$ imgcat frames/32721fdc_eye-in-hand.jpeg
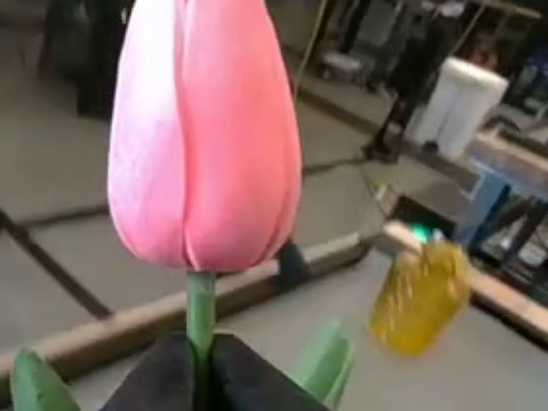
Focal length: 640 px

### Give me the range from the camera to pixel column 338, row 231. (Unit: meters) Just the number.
3.20

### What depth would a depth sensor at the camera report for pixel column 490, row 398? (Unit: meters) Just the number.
0.60

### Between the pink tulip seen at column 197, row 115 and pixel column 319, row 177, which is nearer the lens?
pink tulip seen at column 197, row 115

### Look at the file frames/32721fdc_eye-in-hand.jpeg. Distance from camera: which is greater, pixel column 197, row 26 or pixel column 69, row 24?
pixel column 69, row 24

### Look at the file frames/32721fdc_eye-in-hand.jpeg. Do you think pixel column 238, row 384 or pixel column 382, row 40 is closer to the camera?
pixel column 238, row 384

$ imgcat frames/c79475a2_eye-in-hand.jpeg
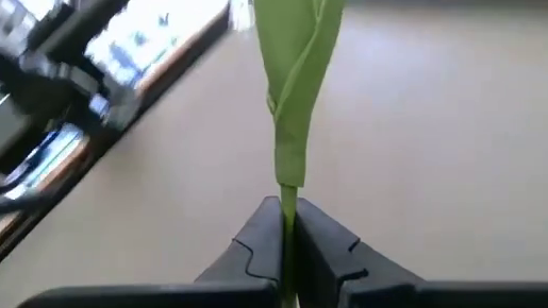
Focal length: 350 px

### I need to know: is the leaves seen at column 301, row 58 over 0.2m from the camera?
nope

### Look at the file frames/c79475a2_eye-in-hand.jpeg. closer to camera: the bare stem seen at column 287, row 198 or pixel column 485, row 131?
bare stem seen at column 287, row 198

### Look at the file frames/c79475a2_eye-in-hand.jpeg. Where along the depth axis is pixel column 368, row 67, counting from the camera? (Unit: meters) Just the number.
0.34

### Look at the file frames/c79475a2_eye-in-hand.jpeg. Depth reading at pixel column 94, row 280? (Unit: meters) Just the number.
0.37

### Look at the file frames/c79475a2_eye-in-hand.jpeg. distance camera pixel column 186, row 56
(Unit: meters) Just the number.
0.59

